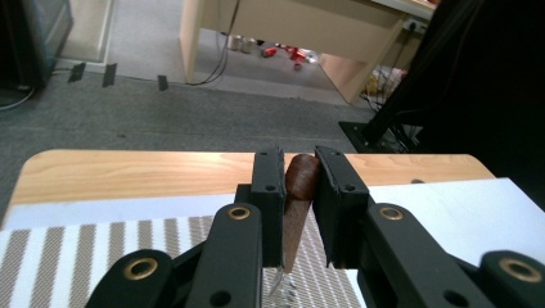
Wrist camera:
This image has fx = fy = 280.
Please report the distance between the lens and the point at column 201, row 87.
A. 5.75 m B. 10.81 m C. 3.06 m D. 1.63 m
D
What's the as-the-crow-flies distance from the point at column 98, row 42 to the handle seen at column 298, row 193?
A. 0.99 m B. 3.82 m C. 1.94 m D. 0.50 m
C
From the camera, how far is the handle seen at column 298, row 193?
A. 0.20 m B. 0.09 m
B
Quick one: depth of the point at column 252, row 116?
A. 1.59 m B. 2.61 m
A
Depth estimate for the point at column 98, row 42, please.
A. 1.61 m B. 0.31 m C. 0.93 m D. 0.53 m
A
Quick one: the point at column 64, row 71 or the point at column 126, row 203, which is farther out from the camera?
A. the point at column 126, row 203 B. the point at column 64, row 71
B
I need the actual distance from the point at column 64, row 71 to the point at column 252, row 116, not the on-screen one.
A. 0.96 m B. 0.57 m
A
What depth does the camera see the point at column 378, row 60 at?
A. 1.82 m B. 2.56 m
A
